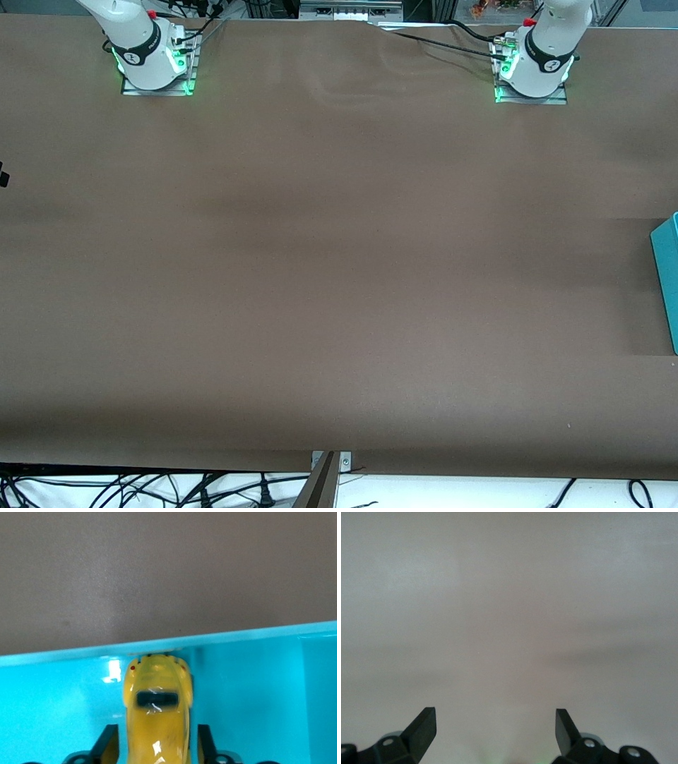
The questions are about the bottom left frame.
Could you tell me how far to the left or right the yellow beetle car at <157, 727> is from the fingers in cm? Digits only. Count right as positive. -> 0.2
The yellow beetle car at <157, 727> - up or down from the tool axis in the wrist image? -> up
